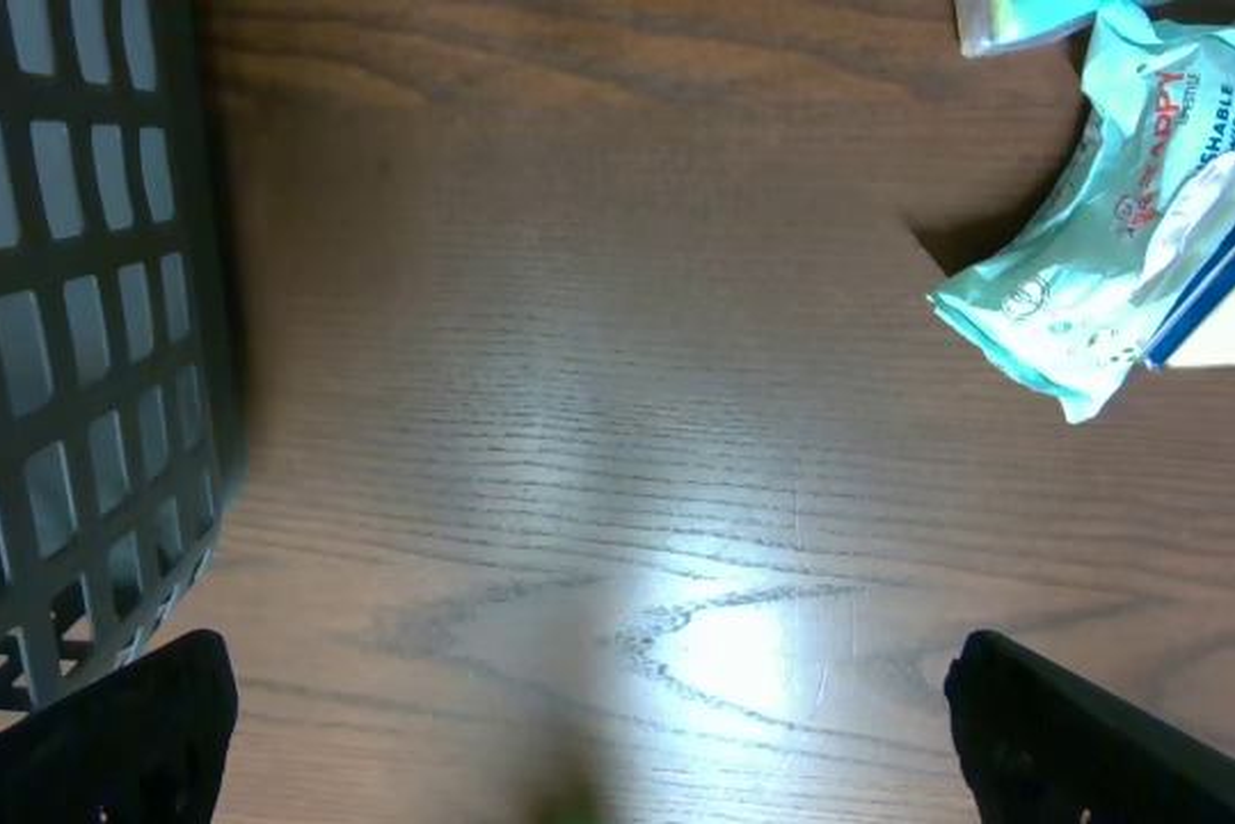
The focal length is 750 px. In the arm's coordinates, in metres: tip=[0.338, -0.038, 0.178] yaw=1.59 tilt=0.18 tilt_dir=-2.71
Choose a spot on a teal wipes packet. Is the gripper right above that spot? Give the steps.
Teal wipes packet: at (1197, 90)
Going straight down, the gripper lands at: (620, 356)
Error right in the picture ≈ 0.155 m
Error up in the picture ≈ 0.086 m
Picture right, in the arm's axes = (cos(yaw), sin(yaw)) = (cos(1.59), sin(1.59)) = (-0.019, 1.000)
Picture up, in the arm's axes = (-sin(yaw), cos(yaw)) = (-1.000, -0.019)
Move = error right × picture right + error up × picture up = 0.155 × (-0.019, 1.000) + 0.086 × (-1.000, -0.019) = (-0.089, 0.153) m
New position = tip + move = (0.338, -0.038) + (-0.089, 0.153) = (0.249, 0.115) m
Distance to move = √((-0.089)² + 0.153²) = 0.177 m
Lined up (within 0.02 m)? 0.177 ≥ 0.02, so no
